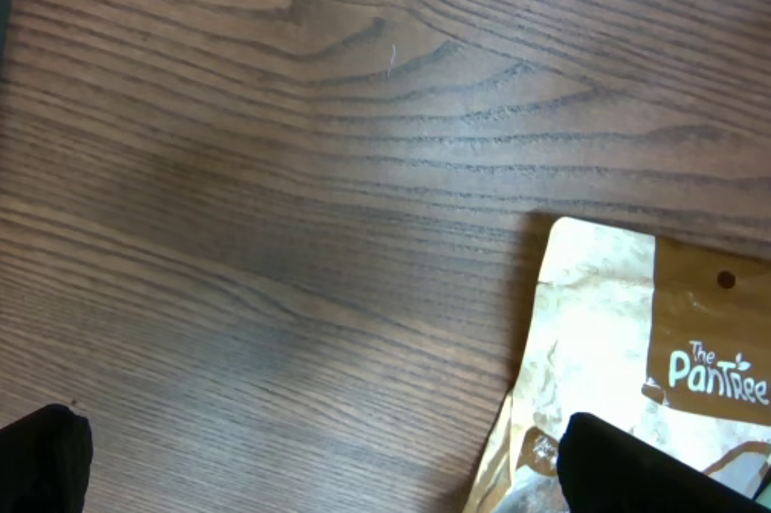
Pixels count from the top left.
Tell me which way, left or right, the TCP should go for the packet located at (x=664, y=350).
right
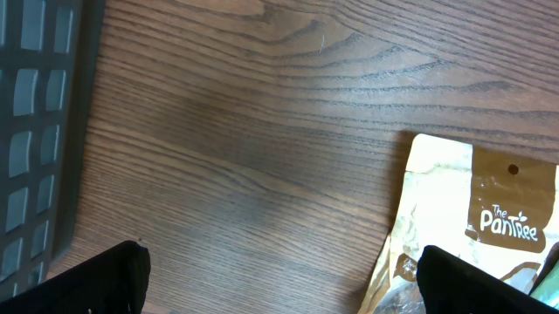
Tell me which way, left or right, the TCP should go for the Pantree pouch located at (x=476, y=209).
right
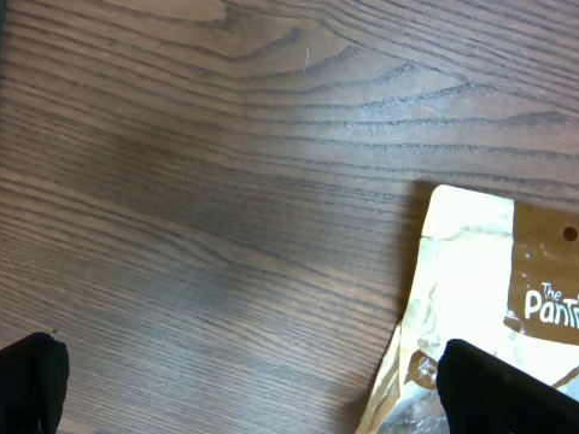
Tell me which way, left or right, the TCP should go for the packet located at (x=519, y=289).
right
